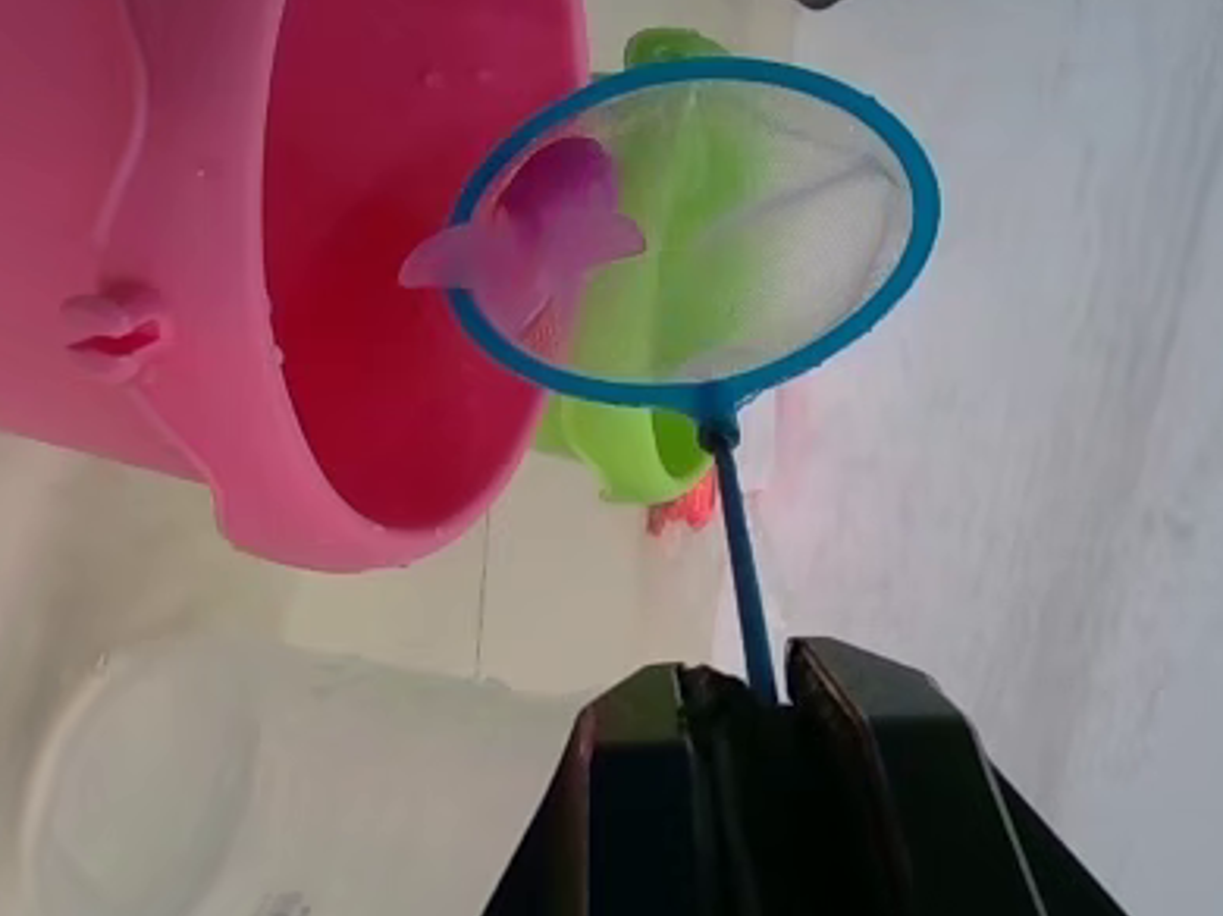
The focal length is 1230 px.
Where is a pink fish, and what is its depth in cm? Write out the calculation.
Pixel: (531, 224)
Opposite edges: (492, 200), (575, 295)
Span in the image = √((575 - 492)² + (295 - 200)²) = 126 px
Physical span ≈ 1.7 cm
Distance = focal length · physical span / span in the image = 1230 · 1.7 / 126 = 16.6 cm
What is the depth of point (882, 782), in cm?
6.6
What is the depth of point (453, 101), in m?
0.200
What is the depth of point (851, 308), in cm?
17.3
